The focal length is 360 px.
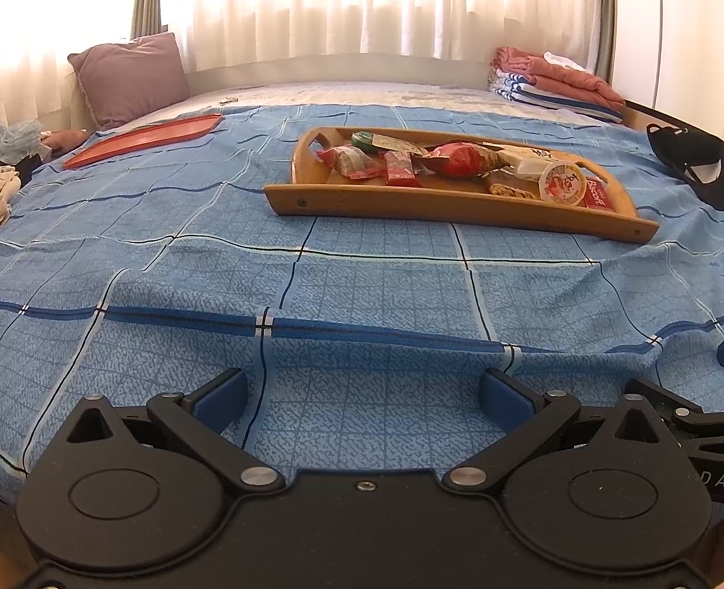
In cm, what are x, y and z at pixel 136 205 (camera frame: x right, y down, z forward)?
(-24.3, -9.5, 31.9)

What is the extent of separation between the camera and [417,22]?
128.1cm

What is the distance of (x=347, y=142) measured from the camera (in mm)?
460

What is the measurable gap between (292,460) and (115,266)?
0.644 feet

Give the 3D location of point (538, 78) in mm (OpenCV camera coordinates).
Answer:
(702, -857, 1103)

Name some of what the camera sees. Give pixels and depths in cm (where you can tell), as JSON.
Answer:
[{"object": "bedspread", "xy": [367, 280], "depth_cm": 21.0}, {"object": "curtains", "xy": [367, 18], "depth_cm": 128.4}, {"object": "flat orange-red tray", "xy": [144, 137]}, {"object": "purple pillow", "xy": [128, 78], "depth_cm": 99.0}]

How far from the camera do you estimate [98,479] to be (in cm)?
4.8

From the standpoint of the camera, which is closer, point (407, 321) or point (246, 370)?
point (246, 370)

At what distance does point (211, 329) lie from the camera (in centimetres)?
15.6

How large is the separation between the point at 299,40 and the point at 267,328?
1.723m

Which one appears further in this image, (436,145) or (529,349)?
(436,145)

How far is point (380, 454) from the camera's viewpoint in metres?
0.125

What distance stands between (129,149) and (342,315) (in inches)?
24.83

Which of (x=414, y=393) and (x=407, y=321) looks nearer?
(x=414, y=393)

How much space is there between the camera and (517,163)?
348mm

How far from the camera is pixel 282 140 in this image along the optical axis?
480mm

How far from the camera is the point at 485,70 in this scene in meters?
1.436

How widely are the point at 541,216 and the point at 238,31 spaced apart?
175.0 centimetres
